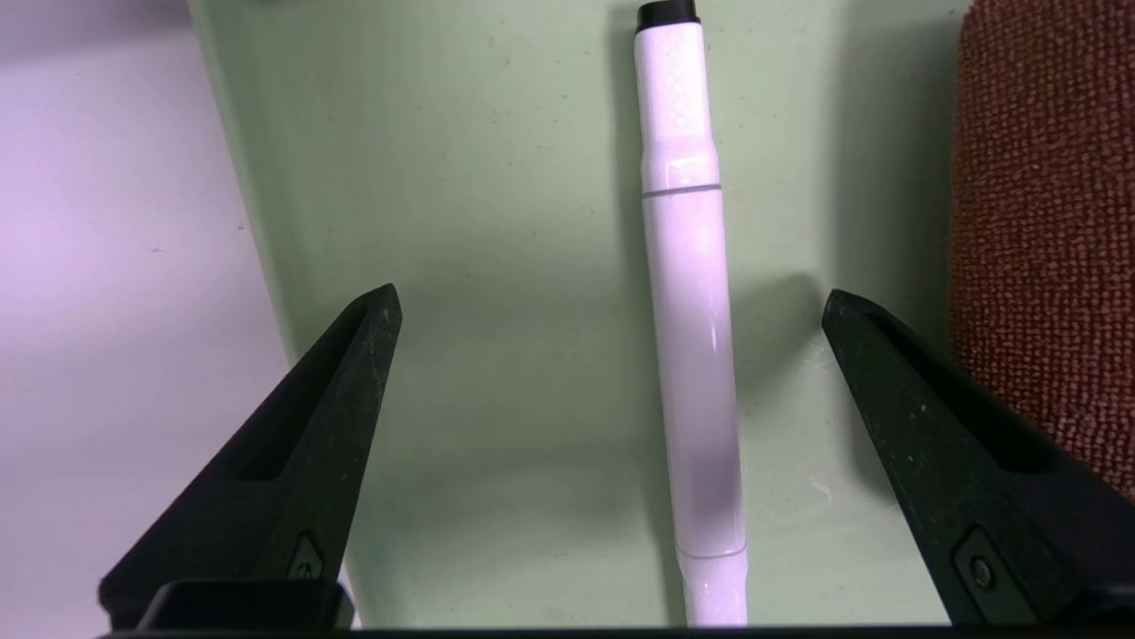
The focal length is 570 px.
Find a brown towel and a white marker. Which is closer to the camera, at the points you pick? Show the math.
Brown towel: at (1042, 242), depth ≈ 9.5 cm
White marker: at (684, 216), depth ≈ 11.7 cm
Compare the depths: 9.5 < 11.7
Closer: brown towel
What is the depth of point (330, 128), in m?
0.129
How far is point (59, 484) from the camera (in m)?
0.143
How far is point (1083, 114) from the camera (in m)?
0.089
